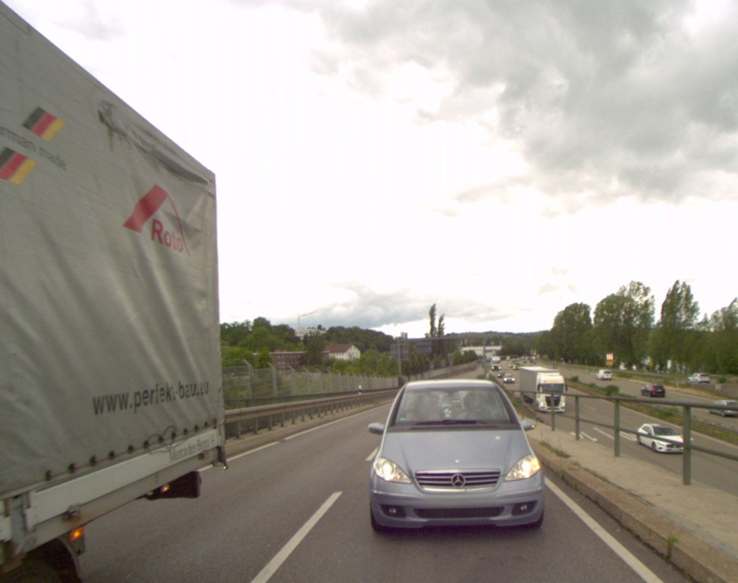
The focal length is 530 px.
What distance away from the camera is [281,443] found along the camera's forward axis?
49.7ft

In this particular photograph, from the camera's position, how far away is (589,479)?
23.1 feet

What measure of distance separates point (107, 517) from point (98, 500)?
0.14m

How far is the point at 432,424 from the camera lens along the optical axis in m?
6.59

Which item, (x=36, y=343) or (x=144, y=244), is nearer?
(x=36, y=343)

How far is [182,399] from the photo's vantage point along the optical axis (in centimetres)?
418

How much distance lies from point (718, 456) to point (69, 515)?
33.9 m

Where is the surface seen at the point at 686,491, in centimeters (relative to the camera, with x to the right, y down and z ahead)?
(376, 234, 559)

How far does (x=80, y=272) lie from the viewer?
315 centimetres

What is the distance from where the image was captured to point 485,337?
222 ft

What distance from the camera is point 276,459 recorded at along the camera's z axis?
38.5ft

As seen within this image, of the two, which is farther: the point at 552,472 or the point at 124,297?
the point at 552,472

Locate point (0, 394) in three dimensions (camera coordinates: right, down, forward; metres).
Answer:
(-1.58, 0.47, 2.49)

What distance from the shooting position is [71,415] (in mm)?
2870

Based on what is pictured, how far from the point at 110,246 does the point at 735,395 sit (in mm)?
71871

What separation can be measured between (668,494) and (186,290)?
583 cm

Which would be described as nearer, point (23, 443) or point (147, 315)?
point (23, 443)

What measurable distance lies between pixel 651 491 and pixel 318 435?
12.2m

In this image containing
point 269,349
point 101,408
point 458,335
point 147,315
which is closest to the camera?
point 101,408

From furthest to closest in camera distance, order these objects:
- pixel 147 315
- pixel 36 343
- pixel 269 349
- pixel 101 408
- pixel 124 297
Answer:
pixel 269 349, pixel 147 315, pixel 124 297, pixel 101 408, pixel 36 343

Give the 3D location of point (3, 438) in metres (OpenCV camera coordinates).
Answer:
(-1.58, 0.67, 2.47)

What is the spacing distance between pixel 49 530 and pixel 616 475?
23.2 ft

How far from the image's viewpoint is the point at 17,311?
2.65 meters
